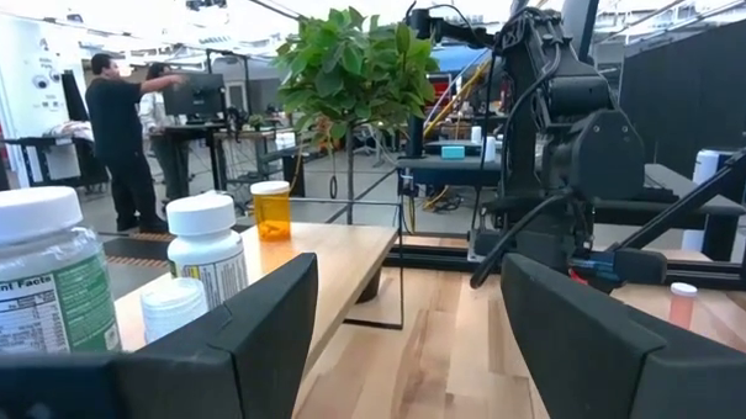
If the gripper were to line up with the small yellow vial, would it shift left or right? Format: JSON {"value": "left"}
If the gripper were to line up with the white cap at (200,215), would it shift left or right? Format: JSON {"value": "left"}
How far forward until the jaws are level with the white cap at (200,215), in inches? Format: JSON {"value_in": 5.8}
